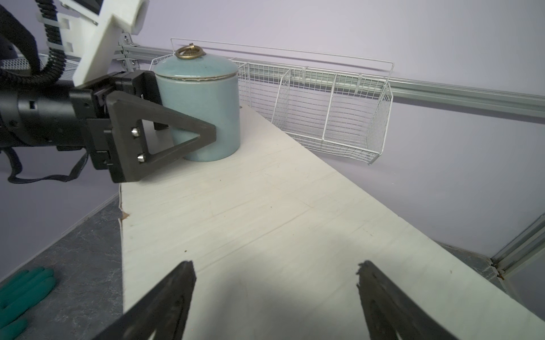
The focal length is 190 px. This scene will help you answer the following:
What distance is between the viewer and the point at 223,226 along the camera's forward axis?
5.82 inches

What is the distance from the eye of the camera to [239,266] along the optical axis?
4.89 inches

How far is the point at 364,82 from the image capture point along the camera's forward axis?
16.74 inches

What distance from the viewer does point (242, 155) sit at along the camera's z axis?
228mm

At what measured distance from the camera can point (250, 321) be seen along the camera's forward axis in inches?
4.01

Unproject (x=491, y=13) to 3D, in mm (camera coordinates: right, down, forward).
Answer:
(367, -239, 320)

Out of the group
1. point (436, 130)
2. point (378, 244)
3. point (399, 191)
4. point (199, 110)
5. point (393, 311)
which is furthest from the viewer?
point (399, 191)

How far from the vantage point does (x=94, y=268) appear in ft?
1.487

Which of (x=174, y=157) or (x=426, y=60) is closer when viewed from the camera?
(x=174, y=157)

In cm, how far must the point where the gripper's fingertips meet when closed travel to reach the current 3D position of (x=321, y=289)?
4.1

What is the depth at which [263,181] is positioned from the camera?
0.633 feet

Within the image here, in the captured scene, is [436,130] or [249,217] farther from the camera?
[436,130]

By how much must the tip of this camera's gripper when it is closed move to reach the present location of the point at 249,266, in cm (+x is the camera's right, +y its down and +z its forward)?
(-1.7, 1.1, 2.9)

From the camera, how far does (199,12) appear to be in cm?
47.6

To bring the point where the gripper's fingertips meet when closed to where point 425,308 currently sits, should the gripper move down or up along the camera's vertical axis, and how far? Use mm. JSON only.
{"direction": "down", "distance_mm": 28}

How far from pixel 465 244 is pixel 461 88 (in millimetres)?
443

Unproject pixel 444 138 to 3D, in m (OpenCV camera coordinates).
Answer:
(0.401, -0.060, 0.449)

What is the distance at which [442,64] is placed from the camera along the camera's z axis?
1.233 ft

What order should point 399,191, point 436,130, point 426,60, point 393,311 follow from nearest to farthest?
point 393,311 < point 426,60 < point 436,130 < point 399,191

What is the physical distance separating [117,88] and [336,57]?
0.412 metres

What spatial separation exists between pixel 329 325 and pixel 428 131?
1.676 ft

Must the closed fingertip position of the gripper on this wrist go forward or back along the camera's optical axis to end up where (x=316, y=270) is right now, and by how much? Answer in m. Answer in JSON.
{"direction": "forward", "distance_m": 0.030}

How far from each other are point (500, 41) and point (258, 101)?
0.483 meters

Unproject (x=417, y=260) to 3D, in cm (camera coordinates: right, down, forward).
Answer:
(10.2, 6.3, 13.5)

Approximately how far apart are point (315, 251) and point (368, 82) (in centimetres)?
41.0

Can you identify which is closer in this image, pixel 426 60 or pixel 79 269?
pixel 426 60

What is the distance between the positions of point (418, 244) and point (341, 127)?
1.306 feet
